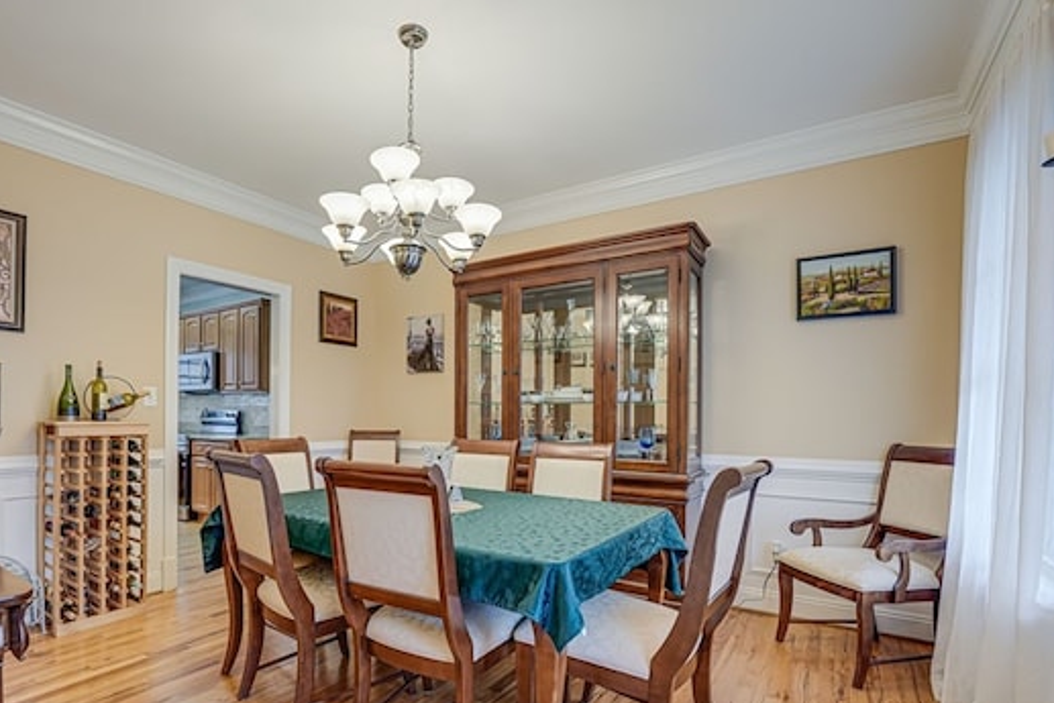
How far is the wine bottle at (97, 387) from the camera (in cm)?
311.9
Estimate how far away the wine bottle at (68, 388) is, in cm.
300.6
